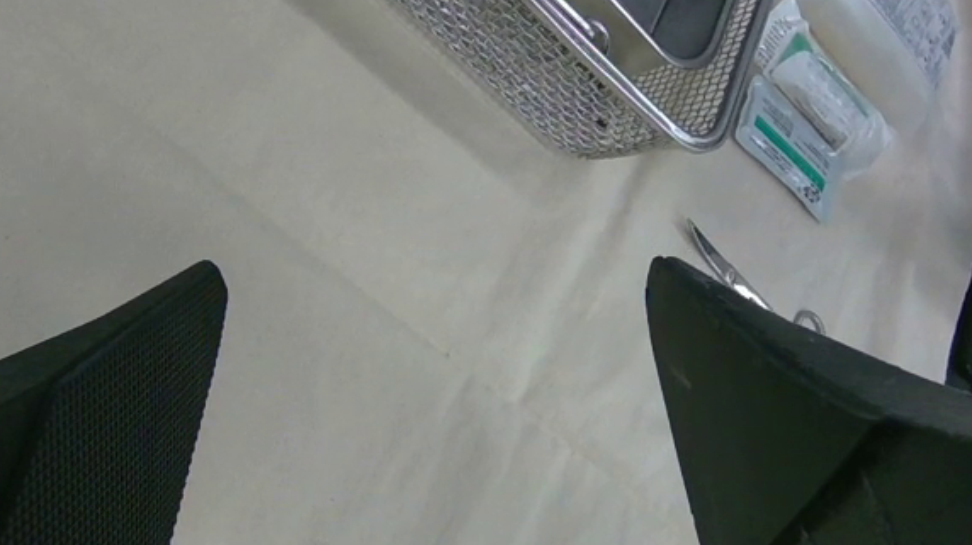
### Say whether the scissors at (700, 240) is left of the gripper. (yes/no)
No

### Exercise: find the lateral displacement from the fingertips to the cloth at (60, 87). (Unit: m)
Left by 0.121 metres

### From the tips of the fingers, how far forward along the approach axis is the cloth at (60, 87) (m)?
0.093 metres

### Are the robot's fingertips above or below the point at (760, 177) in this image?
Below

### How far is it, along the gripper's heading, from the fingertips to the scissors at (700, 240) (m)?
0.142 metres

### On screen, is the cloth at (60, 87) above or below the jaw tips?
Above

